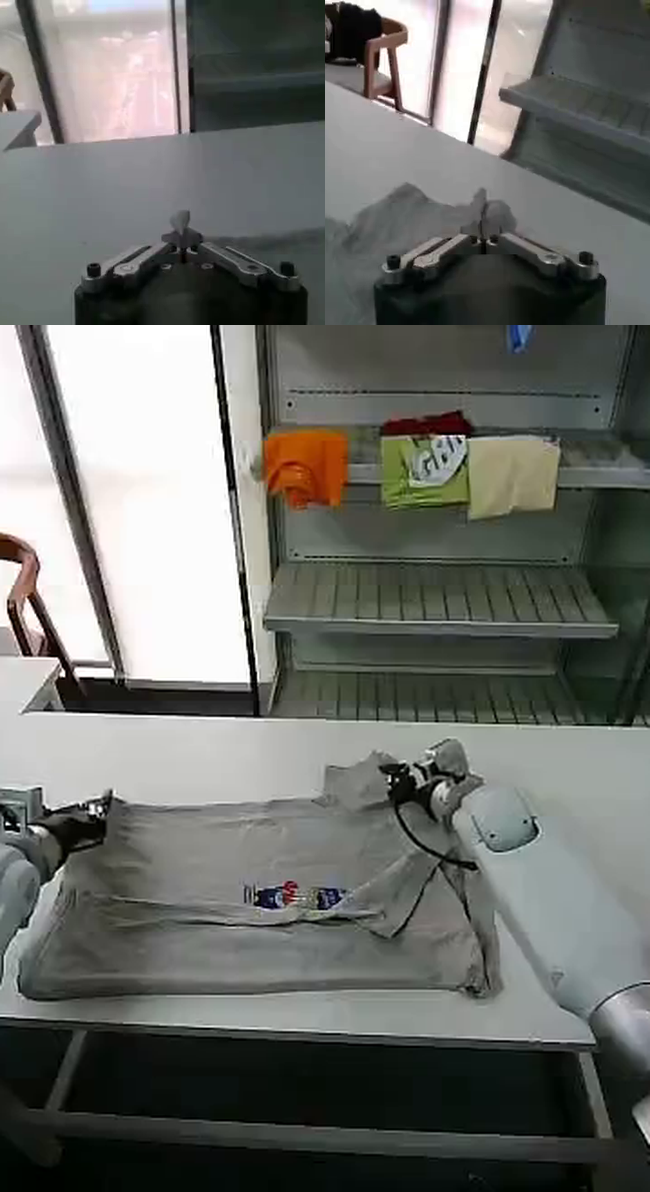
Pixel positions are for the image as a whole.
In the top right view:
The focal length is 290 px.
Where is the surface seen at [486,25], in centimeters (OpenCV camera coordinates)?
(-0.4, -70.4, 151.3)

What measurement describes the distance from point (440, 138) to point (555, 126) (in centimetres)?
91.9

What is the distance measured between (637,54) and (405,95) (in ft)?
4.689

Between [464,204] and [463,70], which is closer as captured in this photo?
[464,204]

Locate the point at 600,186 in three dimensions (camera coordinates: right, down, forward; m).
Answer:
(0.469, 0.097, 1.232)

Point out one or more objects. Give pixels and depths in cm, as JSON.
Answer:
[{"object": "fabric", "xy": [409, 213], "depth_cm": 26.3}]

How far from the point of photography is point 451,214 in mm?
271

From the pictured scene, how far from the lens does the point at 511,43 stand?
4.120ft

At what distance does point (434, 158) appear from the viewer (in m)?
0.357

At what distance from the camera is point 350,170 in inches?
11.86

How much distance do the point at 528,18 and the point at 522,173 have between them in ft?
3.234

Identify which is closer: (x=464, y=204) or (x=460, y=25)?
(x=464, y=204)

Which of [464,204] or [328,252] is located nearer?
[328,252]

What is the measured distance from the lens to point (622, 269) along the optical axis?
25.8 cm

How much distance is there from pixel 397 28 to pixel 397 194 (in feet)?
5.219

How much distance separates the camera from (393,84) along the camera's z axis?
157.9 cm

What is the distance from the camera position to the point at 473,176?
338 mm

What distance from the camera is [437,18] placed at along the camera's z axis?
1640 mm
